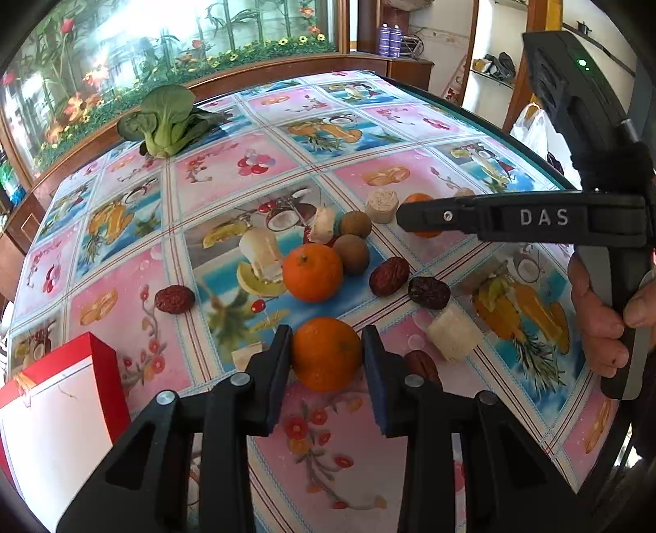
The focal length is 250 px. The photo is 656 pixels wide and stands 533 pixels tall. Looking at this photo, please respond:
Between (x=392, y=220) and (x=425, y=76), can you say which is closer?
(x=392, y=220)

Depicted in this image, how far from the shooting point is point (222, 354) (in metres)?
0.13

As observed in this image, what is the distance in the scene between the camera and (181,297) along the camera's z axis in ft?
0.46

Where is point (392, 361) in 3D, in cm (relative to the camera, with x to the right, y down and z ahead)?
(2.5, 3.5, 8.8)

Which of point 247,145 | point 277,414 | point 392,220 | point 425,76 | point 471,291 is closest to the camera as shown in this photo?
point 277,414

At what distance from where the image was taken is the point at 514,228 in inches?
2.70

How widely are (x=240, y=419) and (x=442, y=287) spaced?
0.13 metres

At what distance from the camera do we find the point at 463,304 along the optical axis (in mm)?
145

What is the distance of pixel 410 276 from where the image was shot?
158mm

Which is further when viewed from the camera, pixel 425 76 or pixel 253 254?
pixel 425 76

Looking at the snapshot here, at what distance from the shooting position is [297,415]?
4.39 inches

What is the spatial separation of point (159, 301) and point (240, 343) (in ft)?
0.20

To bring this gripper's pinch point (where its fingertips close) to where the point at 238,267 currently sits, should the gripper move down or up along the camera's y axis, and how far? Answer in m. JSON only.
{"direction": "up", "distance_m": 0.037}

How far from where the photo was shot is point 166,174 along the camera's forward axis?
0.25 m

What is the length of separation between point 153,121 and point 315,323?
0.33m

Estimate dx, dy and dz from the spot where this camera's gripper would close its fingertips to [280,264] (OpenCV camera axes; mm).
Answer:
(-30, -38, 35)

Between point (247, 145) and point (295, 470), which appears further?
point (247, 145)

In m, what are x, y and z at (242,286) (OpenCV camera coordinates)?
(-0.053, 0.010, 0.156)

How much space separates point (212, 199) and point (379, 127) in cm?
23.3

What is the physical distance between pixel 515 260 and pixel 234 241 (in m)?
0.22

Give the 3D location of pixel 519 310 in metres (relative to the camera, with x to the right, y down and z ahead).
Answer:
(0.138, 0.029, 0.139)

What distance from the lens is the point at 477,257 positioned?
0.548 feet

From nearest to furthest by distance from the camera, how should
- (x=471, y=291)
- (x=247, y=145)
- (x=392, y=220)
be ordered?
(x=471, y=291), (x=392, y=220), (x=247, y=145)

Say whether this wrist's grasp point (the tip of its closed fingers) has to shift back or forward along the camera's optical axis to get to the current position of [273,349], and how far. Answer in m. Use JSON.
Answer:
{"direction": "back", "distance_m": 0.034}

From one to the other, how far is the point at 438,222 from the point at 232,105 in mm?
420

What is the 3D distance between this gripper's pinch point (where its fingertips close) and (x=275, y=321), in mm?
31

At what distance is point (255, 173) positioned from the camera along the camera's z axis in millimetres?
229
